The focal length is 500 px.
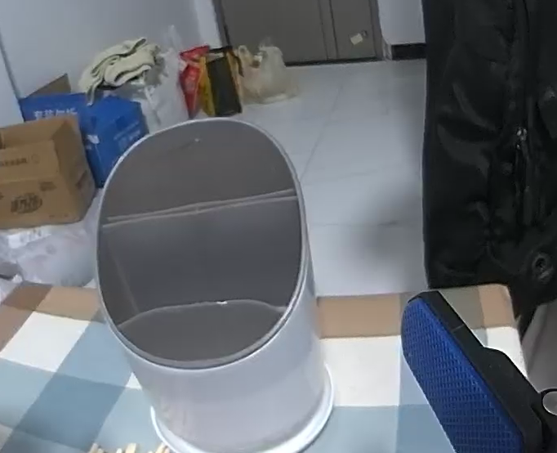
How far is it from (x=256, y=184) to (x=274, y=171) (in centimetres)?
1.6

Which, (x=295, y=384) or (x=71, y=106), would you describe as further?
(x=71, y=106)

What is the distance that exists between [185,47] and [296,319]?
2331 mm

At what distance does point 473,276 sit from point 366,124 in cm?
133.9

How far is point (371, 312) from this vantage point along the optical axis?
0.379 meters

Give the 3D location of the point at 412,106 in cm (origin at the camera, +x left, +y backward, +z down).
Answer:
(-51.8, -182.4, -43.4)

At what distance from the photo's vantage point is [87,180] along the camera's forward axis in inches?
48.69

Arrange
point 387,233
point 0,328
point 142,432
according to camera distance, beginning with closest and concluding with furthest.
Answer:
point 142,432 → point 0,328 → point 387,233

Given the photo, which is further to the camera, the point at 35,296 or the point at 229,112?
the point at 229,112

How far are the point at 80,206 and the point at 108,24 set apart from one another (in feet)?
2.978

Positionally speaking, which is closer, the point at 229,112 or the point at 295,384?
the point at 295,384

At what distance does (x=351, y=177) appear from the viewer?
4.713 ft

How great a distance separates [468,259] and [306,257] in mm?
284

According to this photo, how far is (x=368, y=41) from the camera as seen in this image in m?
2.379

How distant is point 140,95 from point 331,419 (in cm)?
135.3

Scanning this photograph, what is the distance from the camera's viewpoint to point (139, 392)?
0.339 meters

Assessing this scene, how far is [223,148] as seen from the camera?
0.278 metres

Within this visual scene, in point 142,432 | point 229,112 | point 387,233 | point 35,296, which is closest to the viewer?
point 142,432

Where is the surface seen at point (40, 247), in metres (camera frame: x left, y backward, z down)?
(0.546, -1.077, 0.061)

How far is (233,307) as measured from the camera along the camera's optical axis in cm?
23.9

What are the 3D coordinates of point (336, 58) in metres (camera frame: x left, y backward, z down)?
(-0.316, -2.477, -0.847)

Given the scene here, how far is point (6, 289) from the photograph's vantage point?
1069 millimetres

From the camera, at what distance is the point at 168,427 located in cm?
27.2
